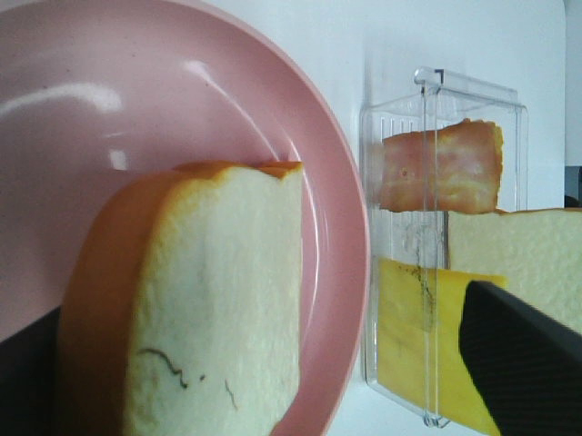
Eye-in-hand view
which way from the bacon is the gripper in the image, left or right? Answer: Left.
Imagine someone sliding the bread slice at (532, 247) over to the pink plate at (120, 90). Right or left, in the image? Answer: Left.
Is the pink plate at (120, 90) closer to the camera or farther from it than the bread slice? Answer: Closer.
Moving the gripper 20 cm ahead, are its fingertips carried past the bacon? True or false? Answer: True.
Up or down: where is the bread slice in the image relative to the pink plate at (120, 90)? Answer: Down.
